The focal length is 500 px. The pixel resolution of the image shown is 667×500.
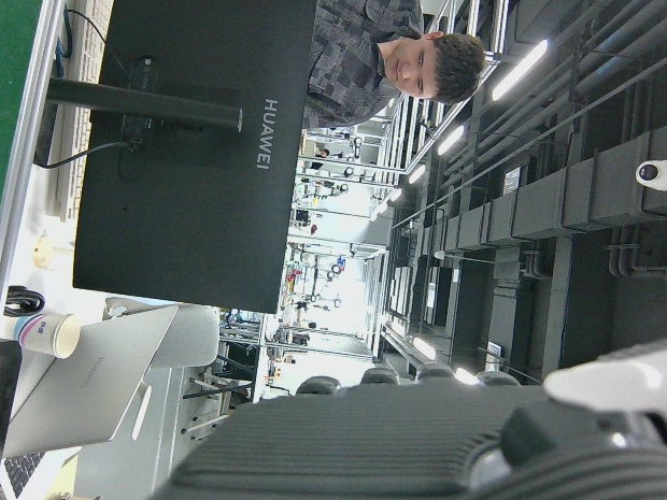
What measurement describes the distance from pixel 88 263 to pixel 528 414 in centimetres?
77.4

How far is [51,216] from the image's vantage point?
80.6cm

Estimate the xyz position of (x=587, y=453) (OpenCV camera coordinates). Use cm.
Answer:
(3.5, 2.8, 6.8)

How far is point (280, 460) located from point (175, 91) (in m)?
0.742

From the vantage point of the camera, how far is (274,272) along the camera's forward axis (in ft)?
2.434

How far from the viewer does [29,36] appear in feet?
1.059

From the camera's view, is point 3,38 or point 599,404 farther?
point 3,38

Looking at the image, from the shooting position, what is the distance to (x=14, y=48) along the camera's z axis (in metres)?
0.307

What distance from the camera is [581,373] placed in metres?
0.090

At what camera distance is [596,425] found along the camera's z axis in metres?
0.076

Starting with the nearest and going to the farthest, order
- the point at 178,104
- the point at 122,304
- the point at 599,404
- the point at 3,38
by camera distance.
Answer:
the point at 599,404 < the point at 3,38 < the point at 178,104 < the point at 122,304

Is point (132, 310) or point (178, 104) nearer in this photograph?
point (178, 104)

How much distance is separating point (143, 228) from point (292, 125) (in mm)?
267

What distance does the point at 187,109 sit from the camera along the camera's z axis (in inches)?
26.99

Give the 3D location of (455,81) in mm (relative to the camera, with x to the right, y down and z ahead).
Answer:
(305, -422, 1247)

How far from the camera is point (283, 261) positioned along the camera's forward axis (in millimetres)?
744

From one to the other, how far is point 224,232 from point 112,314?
0.555 metres

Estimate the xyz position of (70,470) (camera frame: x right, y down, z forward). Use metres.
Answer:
(-0.553, 0.464, 1.045)

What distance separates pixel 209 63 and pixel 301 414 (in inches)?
28.72

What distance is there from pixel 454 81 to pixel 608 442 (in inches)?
50.70

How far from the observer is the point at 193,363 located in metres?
1.430

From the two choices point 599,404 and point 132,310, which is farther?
point 132,310

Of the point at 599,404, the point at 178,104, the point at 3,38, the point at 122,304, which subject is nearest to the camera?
the point at 599,404
